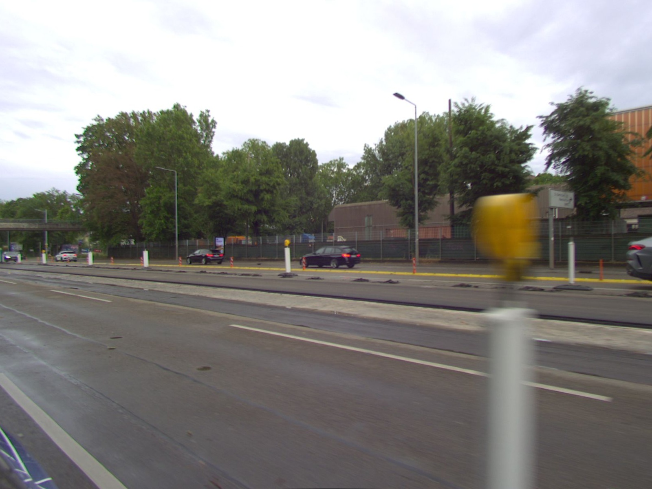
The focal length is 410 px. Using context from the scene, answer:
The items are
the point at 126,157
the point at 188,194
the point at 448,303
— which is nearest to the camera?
the point at 448,303

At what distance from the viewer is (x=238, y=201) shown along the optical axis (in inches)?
1565

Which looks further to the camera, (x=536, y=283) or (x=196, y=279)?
(x=196, y=279)

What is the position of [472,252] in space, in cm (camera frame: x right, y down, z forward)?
(963, 51, 2661)

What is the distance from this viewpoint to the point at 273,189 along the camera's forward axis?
39959mm

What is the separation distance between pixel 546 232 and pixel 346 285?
19.3 metres

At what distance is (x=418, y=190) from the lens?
3112 cm

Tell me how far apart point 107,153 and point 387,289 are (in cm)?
6223

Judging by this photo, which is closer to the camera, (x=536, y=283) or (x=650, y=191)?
(x=536, y=283)

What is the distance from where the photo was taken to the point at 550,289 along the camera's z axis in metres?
9.14

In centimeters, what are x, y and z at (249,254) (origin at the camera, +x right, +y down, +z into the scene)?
(-810, 106, 4309)

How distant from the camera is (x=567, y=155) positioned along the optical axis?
75.8ft

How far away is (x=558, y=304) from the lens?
7.55 meters

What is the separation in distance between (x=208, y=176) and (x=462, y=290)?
40662 millimetres

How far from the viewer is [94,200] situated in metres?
63.3

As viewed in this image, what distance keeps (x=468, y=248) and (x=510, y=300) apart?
19483 mm

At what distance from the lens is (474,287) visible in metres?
10.1

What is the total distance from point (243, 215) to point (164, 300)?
1292 inches

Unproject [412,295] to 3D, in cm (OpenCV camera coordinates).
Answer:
(203, 116, 953)

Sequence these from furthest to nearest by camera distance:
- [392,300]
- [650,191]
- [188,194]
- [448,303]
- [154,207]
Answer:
[188,194], [154,207], [650,191], [392,300], [448,303]

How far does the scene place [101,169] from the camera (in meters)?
61.1

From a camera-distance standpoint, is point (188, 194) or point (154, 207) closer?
point (154, 207)

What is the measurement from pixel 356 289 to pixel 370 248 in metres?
21.6
